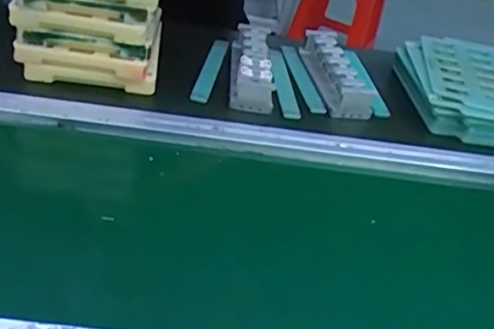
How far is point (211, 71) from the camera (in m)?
0.882
